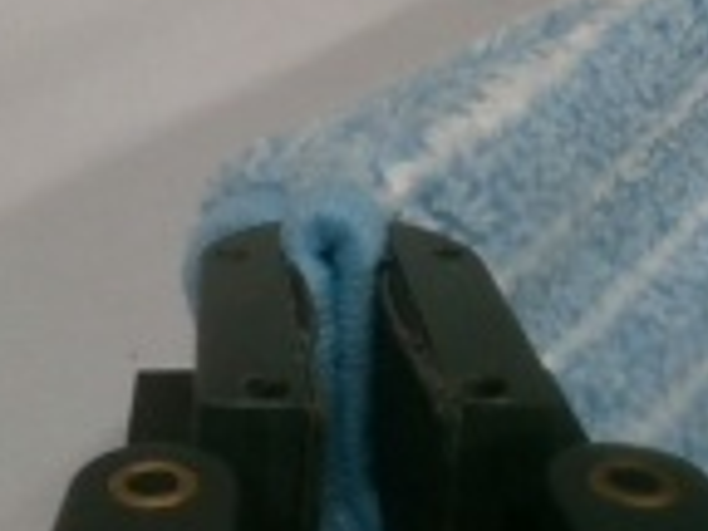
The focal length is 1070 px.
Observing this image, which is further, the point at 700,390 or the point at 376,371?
the point at 700,390

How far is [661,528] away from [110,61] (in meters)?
0.135

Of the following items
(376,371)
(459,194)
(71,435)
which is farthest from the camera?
(71,435)

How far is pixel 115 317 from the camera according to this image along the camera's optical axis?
0.154 m

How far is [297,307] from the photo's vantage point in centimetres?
9.1

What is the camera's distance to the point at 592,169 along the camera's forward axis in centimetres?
12.9

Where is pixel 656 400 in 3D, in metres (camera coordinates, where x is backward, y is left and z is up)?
(-0.129, -0.034, -0.016)

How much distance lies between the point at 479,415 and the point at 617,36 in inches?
2.98

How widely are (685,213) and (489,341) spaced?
64 millimetres

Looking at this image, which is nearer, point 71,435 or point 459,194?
point 459,194

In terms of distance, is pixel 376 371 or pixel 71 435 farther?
pixel 71 435

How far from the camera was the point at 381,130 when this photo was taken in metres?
0.115

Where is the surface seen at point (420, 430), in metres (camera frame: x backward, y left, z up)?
(-0.082, -0.005, -0.012)

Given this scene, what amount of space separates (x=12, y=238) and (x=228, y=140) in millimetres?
41

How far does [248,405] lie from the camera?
7.5 cm

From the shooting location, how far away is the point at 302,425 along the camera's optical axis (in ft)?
0.249

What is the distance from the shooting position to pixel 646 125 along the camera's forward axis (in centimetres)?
13.6

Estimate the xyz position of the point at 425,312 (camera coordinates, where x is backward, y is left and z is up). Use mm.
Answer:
(-87, -5, -4)

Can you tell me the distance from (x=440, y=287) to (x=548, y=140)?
0.041m

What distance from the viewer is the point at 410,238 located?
0.100 meters

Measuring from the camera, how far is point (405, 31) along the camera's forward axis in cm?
20.3

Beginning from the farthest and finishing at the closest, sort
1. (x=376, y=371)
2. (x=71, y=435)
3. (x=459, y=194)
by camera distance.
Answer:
(x=71, y=435) → (x=459, y=194) → (x=376, y=371)
